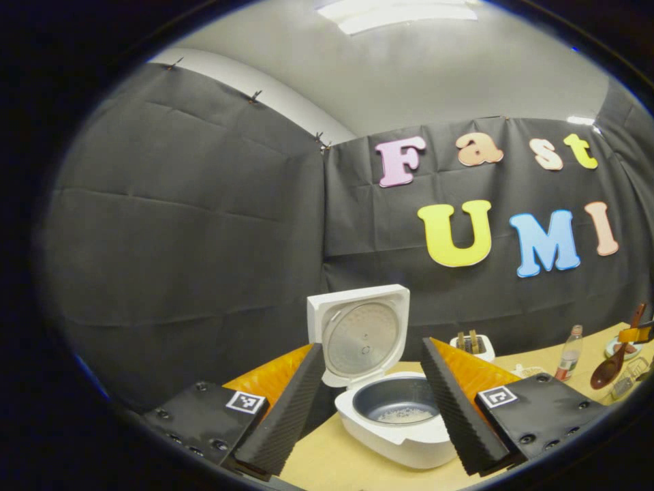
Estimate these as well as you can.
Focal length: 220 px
[request] What is the distance between the camera and the spot at pixel (312, 221)?
1: 124.2 centimeters
2: 53.0 centimeters
3: 34.6 centimeters
4: 81.1 centimeters
[reply] 1
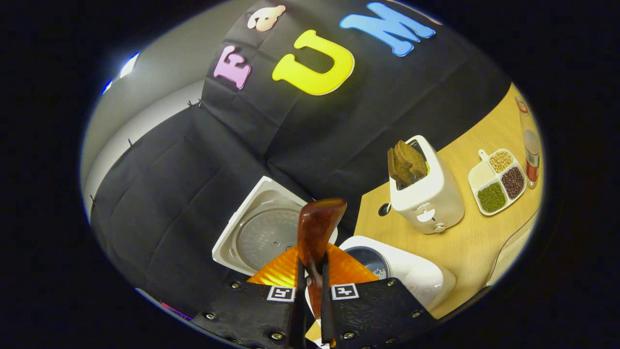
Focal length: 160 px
[request] What is the distance between the camera and the spot at pixel (255, 227)?
1: 27.5 centimeters
2: 13.5 centimeters
[reply] 1
